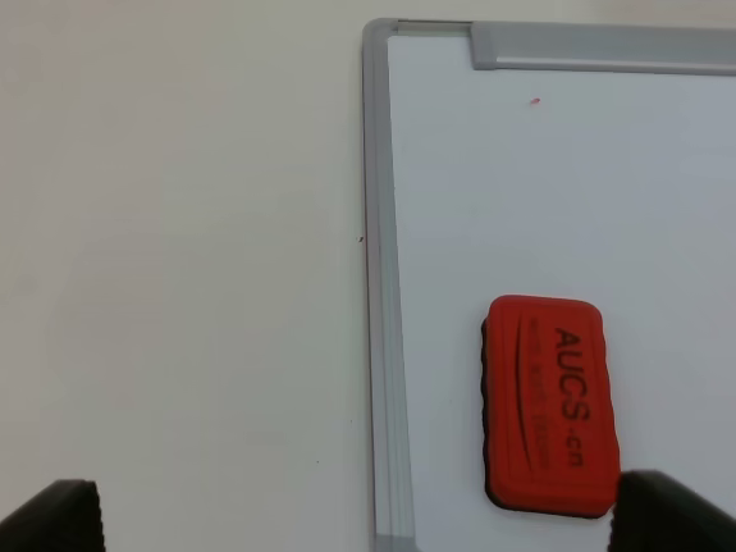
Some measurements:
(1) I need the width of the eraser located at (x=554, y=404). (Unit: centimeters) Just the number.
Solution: 6.0
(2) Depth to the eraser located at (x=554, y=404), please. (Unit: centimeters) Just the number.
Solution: 37.3
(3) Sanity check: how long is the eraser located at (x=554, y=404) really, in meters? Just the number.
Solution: 0.110
